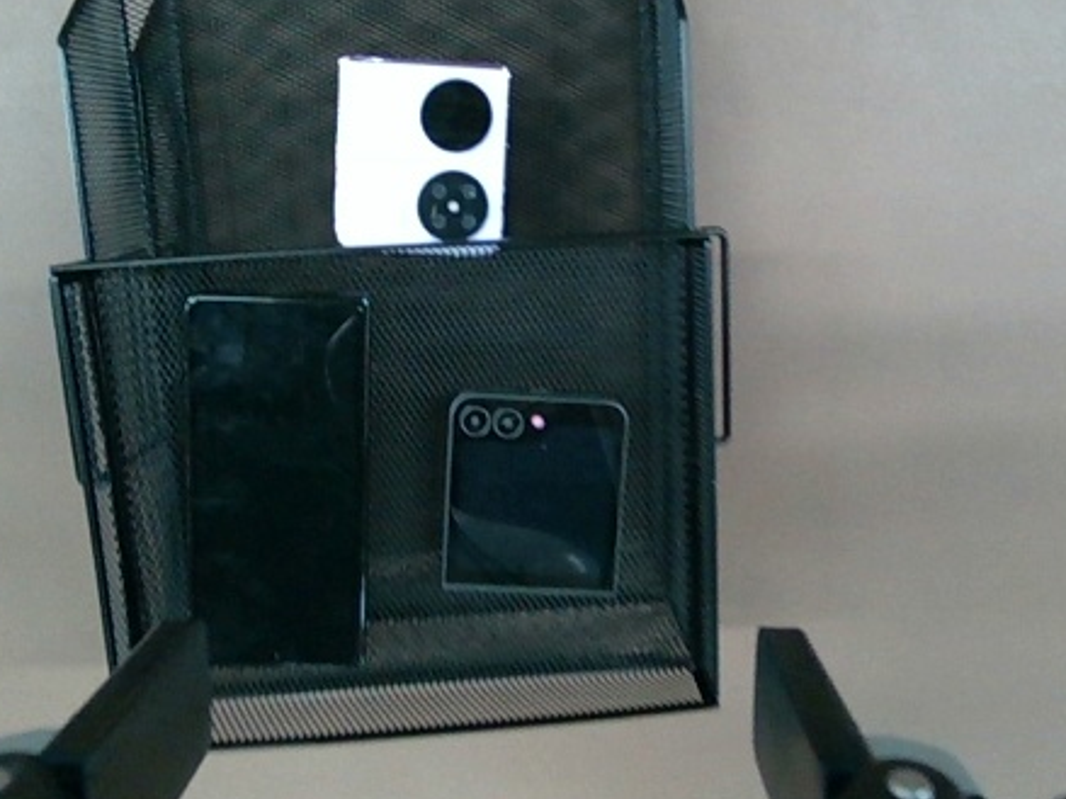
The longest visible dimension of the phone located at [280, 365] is 5.9 inches.
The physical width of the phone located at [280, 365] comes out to 2.7 inches.
